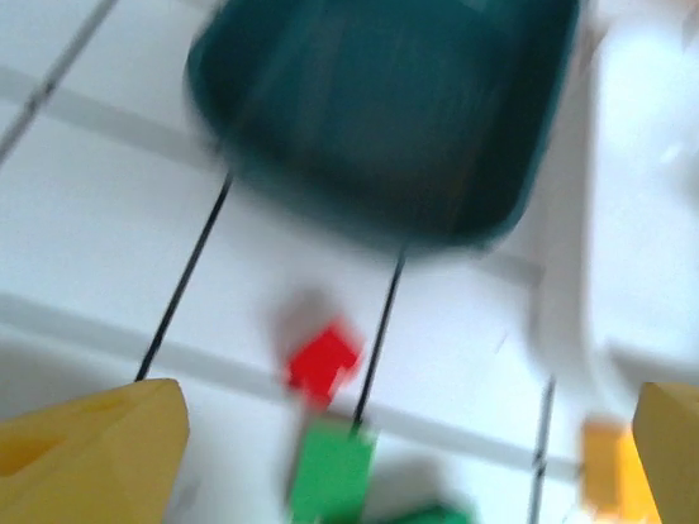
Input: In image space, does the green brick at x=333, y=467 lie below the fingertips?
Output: yes
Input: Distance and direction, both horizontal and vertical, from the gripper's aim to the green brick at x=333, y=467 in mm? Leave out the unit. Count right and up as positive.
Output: (-32, -118)
